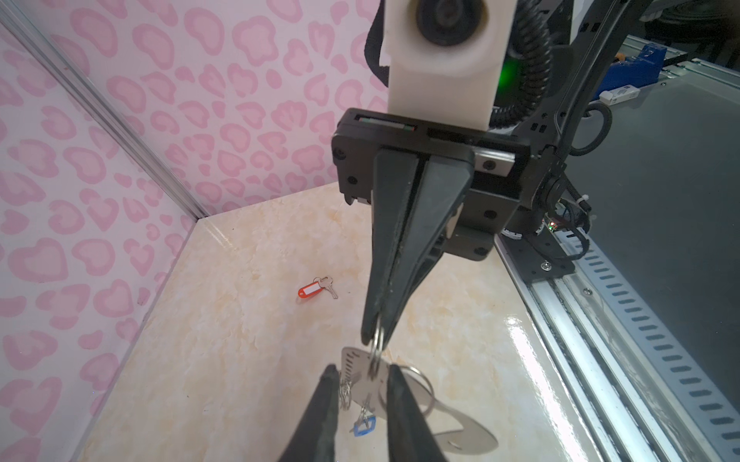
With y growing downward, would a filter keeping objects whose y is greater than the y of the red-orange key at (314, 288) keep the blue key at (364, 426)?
Yes.
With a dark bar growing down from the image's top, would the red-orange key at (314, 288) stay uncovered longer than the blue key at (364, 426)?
No.
